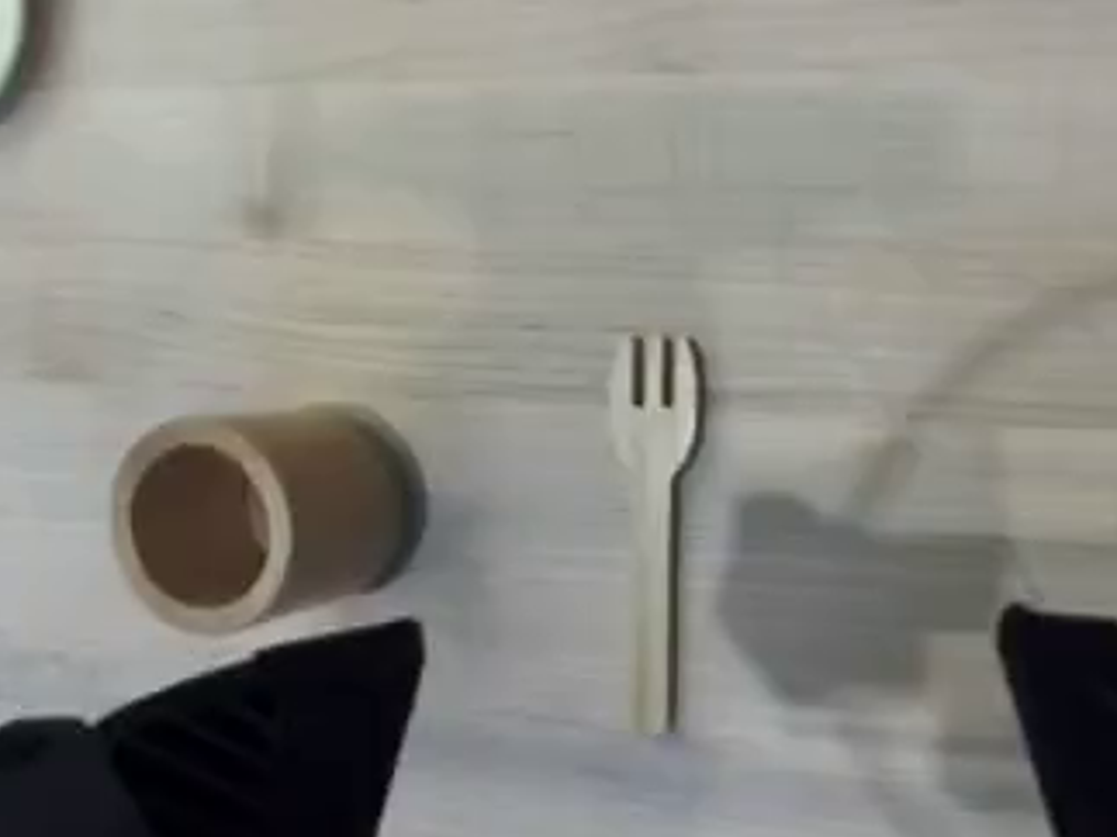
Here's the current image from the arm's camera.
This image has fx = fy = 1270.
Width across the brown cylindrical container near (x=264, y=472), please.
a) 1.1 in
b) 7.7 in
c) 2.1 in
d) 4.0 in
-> c
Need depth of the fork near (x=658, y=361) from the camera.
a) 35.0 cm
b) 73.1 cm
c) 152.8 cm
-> a
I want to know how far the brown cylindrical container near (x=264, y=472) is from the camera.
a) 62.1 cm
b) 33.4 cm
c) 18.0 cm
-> b
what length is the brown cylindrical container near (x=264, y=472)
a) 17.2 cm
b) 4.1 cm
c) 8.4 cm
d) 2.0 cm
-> c
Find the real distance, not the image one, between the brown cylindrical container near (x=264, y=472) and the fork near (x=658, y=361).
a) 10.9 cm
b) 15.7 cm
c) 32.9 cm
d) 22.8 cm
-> a
